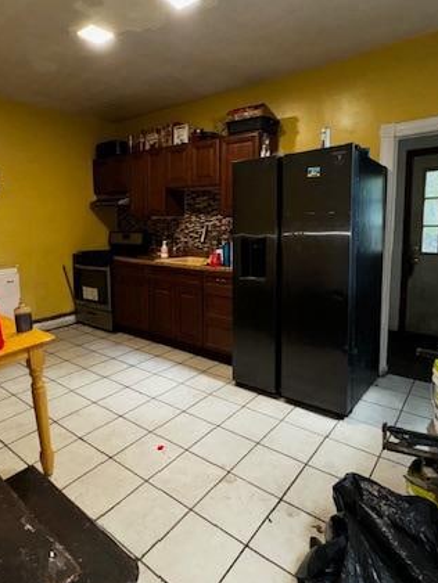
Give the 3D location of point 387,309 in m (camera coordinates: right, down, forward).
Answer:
(1.44, 0.14, 3.04)

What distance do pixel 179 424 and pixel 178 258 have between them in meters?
2.23

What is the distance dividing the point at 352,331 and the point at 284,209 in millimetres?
959

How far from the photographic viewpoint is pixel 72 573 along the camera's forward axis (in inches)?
41.8

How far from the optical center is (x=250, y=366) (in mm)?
2887

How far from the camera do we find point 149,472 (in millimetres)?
2006

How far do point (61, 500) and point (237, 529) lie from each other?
778 millimetres

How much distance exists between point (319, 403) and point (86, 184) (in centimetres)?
394

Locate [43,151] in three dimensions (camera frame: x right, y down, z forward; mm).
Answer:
(-2126, -1714, 4101)

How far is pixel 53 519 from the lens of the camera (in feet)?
4.69

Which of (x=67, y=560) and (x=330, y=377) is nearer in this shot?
(x=67, y=560)

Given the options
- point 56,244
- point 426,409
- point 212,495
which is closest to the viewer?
point 212,495

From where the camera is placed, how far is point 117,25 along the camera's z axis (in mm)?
2331

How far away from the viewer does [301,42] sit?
8.47ft

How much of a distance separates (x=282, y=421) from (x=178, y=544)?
1.11m

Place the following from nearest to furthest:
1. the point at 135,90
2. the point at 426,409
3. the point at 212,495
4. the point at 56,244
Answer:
1. the point at 212,495
2. the point at 426,409
3. the point at 135,90
4. the point at 56,244

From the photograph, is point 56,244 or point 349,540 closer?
point 349,540

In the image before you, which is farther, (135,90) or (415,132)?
(135,90)

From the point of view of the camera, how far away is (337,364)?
2451mm

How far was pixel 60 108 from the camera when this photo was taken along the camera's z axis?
4.07 metres

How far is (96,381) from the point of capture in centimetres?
310

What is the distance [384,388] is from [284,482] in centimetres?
146

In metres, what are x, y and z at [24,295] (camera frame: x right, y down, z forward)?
(-2.34, 0.03, 4.20)
